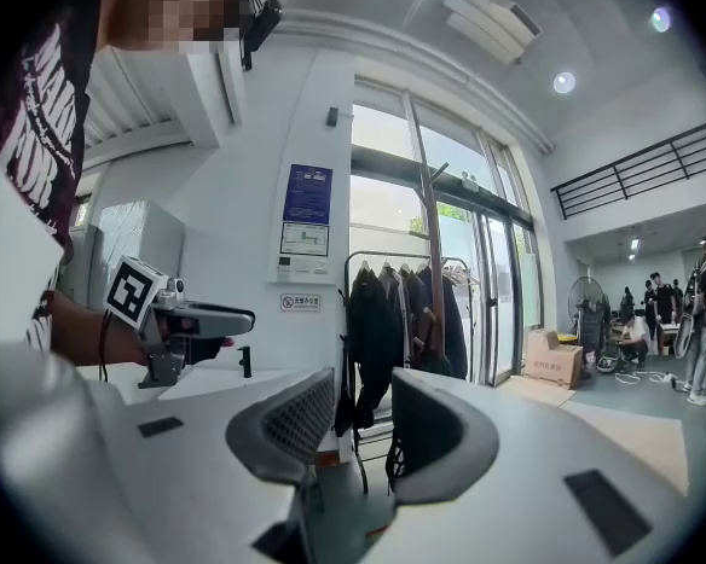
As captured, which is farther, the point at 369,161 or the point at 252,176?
the point at 369,161

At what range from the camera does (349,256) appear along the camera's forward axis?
45.74 inches

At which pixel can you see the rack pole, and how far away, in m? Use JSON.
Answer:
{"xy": [434, 253], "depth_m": 0.565}

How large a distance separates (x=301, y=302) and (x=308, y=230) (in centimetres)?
46.1

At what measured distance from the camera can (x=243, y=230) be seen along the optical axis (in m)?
1.054

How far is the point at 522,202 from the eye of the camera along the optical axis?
2591 mm

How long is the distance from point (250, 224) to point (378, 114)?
90.63 inches

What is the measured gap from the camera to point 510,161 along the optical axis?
8.852ft

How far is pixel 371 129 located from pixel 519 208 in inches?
109.74

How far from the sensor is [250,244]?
1058mm

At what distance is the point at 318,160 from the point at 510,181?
12.610 ft

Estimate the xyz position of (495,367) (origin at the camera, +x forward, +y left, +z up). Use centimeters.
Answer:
(183.2, -180.9, -111.3)

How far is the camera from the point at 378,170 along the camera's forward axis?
5.413ft

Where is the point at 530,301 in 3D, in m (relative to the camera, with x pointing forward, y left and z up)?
(2.233, -2.895, -0.321)

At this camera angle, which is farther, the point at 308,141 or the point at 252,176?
the point at 308,141

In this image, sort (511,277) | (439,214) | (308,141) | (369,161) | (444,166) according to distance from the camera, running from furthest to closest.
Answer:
(511,277), (439,214), (369,161), (308,141), (444,166)

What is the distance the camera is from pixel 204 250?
3.236 ft

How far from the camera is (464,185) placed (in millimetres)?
1916
